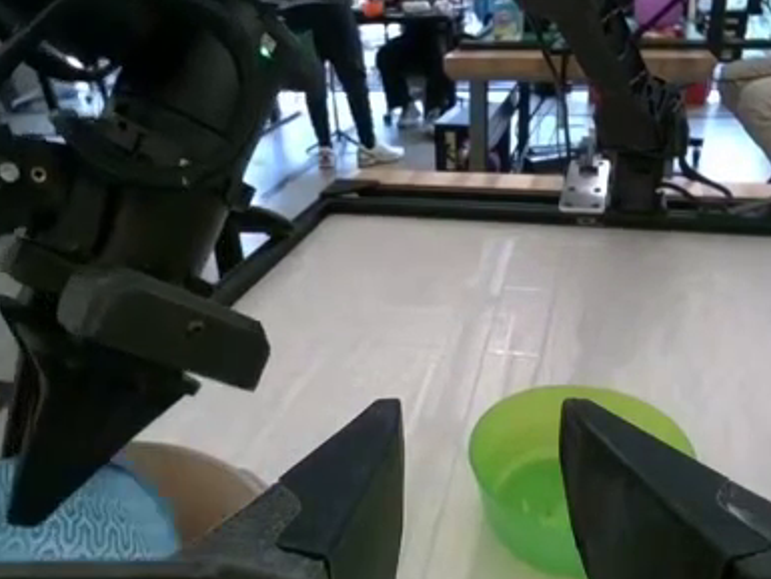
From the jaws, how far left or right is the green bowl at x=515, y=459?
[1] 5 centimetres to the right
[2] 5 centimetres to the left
1
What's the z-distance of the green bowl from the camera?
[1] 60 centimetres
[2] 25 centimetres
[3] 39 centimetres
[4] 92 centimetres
3
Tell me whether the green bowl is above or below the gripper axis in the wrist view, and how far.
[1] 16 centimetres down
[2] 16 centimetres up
1
